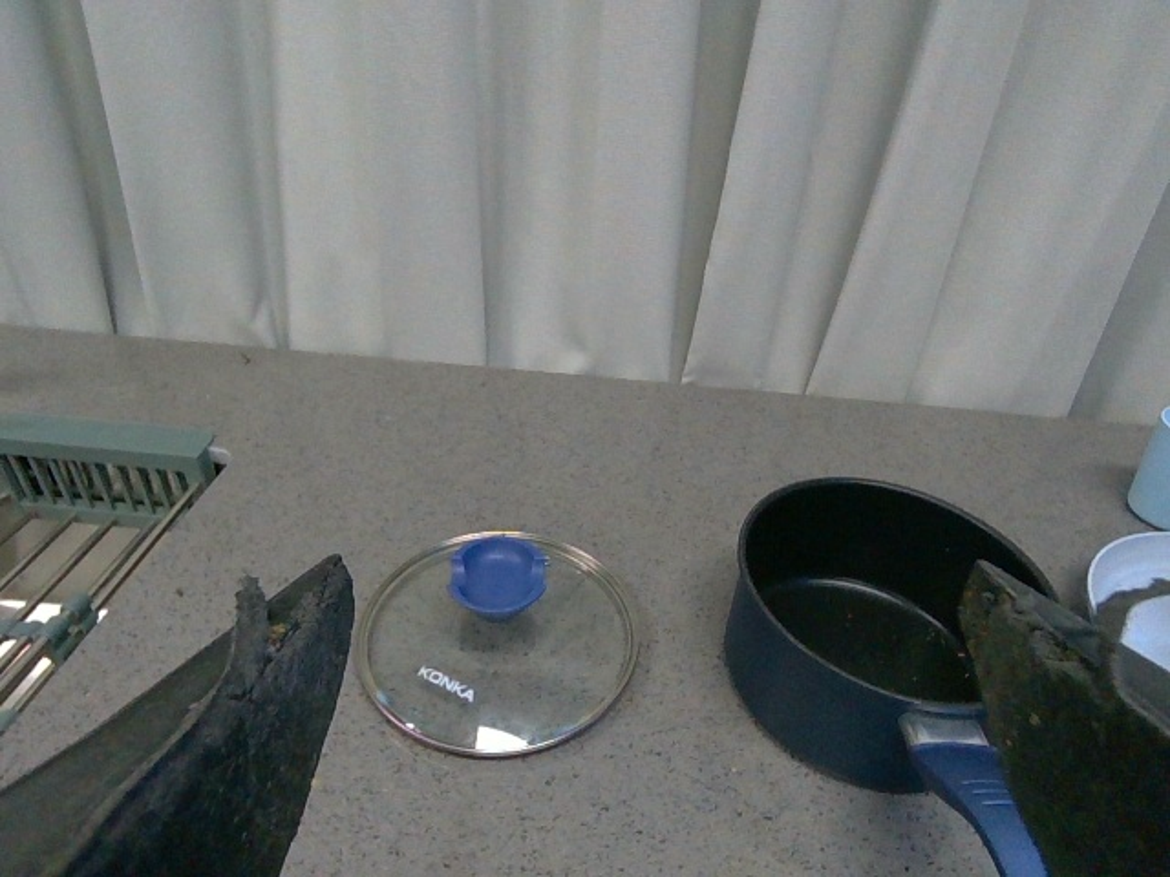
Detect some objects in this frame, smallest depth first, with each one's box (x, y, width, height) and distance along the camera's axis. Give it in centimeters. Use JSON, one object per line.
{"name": "glass pot lid", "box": [356, 532, 282, 226], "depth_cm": 44.2}
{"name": "dark blue cooking pot", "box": [724, 479, 329, 398], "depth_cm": 45.9}
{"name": "white bowl", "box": [1088, 532, 82, 139], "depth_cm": 51.5}
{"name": "light blue cup", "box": [1128, 407, 42, 123], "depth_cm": 58.5}
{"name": "green dish rack", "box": [0, 413, 219, 320], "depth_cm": 62.9}

